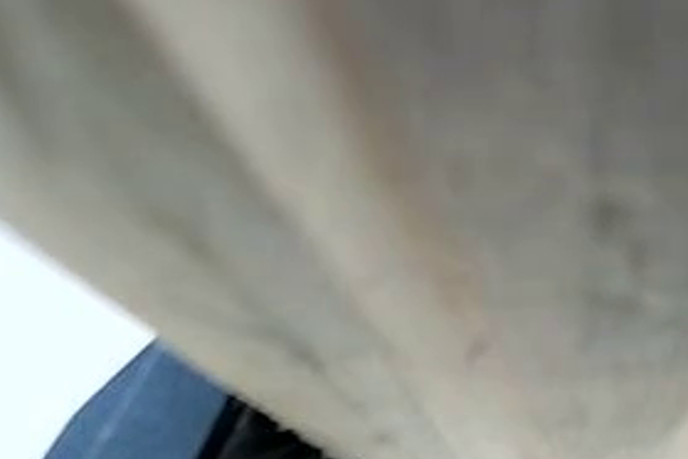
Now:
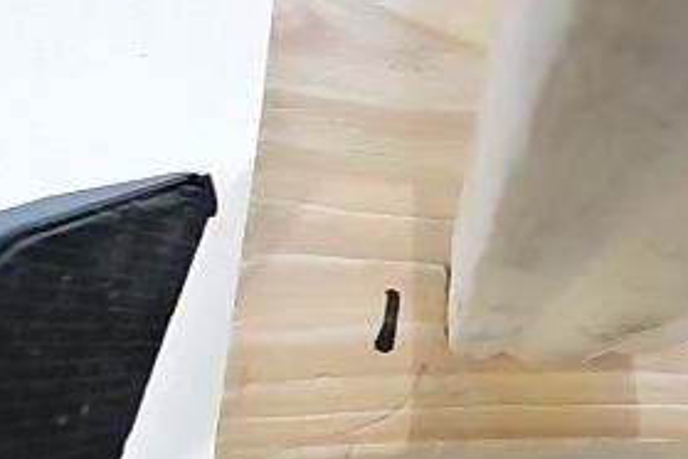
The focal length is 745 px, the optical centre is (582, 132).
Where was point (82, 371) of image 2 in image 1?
on the gripper
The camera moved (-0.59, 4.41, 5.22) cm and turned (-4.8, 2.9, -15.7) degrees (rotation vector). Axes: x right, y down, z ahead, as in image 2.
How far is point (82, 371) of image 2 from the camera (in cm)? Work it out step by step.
Match in image 1: it moves with the camera, so can't triangulate
Depth by eye ≈ 7.5 cm
